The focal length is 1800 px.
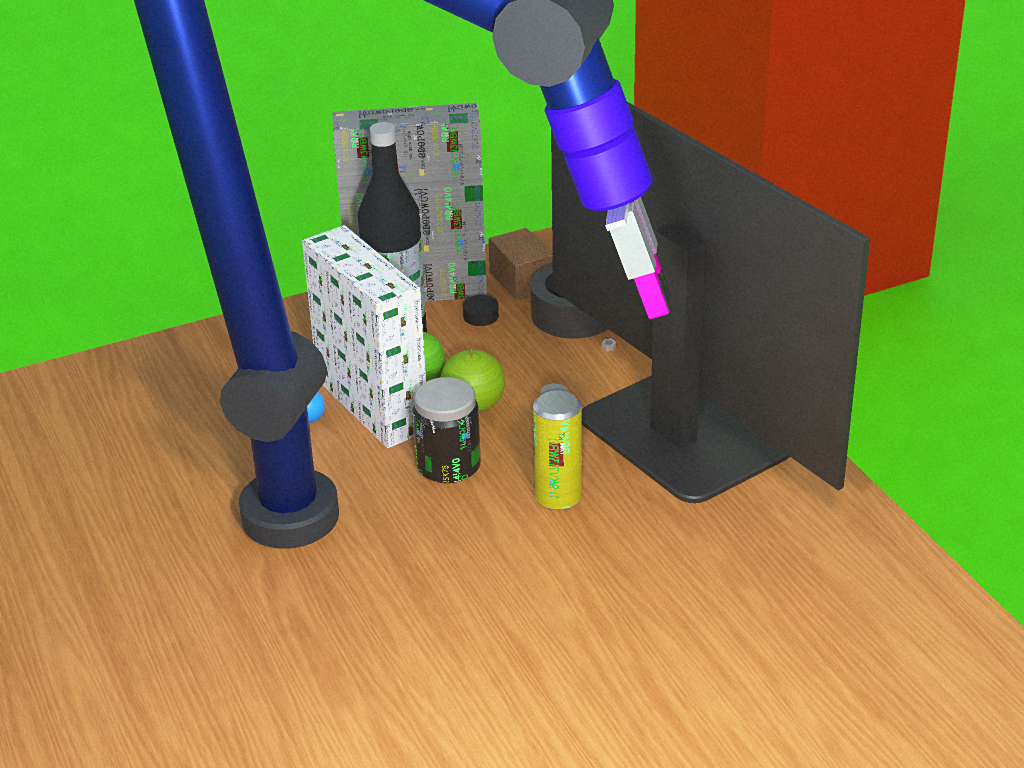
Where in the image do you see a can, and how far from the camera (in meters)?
(557, 449), 1.974 meters

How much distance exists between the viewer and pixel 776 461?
2.080 meters

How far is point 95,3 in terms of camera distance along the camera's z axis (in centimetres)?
509.6

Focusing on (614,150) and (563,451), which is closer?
(614,150)

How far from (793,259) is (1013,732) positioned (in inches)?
20.23

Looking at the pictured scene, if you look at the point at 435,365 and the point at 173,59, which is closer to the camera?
the point at 173,59

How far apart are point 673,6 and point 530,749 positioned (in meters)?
2.194

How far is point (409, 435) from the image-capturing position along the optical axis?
7.017ft

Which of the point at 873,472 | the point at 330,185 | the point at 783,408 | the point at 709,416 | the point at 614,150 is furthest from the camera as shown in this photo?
the point at 330,185

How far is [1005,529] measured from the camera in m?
3.154

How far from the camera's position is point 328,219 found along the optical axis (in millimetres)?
4083

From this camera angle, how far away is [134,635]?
6.167 feet

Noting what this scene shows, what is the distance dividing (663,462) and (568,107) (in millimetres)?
608

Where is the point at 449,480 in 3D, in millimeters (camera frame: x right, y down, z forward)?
(-72, 111, 2063)

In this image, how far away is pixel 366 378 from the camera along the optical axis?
6.916ft

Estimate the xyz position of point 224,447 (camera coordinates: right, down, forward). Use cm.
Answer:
(-34.1, 7.5, 213.9)

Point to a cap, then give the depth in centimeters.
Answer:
[480, 310], 233.2 centimeters

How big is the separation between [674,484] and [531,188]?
7.247 feet

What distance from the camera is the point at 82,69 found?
474.9cm
